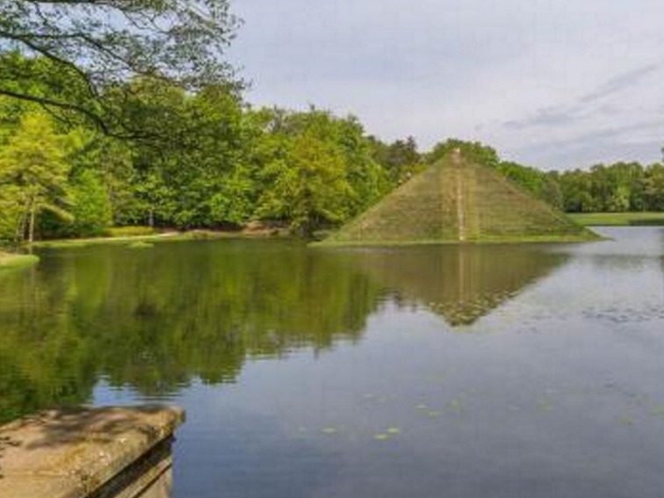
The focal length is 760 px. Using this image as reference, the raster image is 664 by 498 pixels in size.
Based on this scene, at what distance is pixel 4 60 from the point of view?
10705 millimetres

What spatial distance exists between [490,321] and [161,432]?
649 inches

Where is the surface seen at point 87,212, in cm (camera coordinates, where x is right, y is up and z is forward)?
(-2137, 327, 7135)

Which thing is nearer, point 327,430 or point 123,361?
point 327,430

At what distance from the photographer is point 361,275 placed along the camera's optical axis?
36265mm

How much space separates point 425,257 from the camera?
48.8 meters

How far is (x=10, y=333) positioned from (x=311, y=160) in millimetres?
59549

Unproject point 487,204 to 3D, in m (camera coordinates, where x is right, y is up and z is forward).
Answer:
(14.20, 4.06, 68.11)

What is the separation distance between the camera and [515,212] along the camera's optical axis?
6723 cm

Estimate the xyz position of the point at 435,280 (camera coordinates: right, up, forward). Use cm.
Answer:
(466, -141, 3362)

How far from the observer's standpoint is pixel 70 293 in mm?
30708

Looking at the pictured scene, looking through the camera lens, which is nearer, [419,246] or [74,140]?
[74,140]

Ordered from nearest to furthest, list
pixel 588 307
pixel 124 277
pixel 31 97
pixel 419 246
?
pixel 31 97 → pixel 588 307 → pixel 124 277 → pixel 419 246

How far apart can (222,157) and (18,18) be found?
3163 millimetres

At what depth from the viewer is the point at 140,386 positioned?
575 inches

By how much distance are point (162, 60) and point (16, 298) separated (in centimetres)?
2069

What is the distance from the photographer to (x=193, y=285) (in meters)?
32.5

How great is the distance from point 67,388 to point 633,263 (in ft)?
102

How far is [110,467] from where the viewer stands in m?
4.76

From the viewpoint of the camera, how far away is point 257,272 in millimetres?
38109

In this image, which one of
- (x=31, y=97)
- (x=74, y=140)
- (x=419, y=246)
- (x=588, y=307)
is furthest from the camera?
(x=419, y=246)

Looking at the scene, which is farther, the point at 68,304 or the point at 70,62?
the point at 68,304

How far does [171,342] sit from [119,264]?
26431mm
